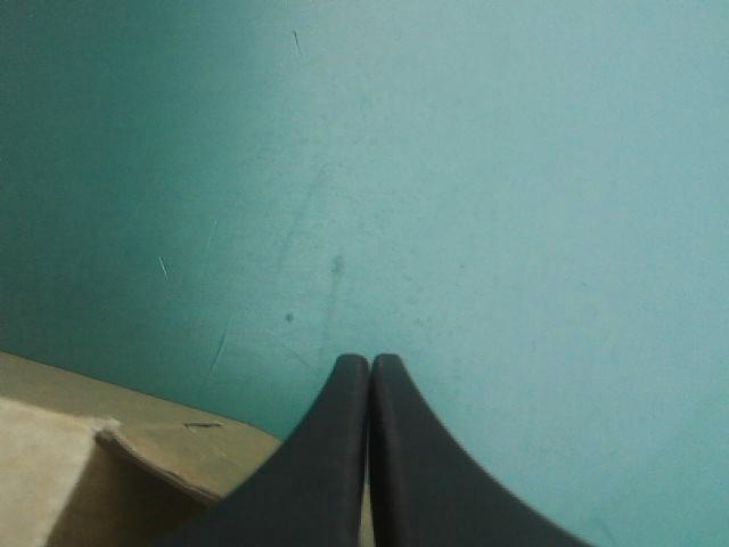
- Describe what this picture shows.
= A pair of dark gripper fingers points over a scuffed blue-green surface, with part of a brown cardboard object in the lower left corner.
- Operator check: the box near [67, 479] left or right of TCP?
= left
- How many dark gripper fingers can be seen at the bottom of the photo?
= Two fingers.
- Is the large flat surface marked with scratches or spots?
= Yes, it has a few small scratches and dark spots.
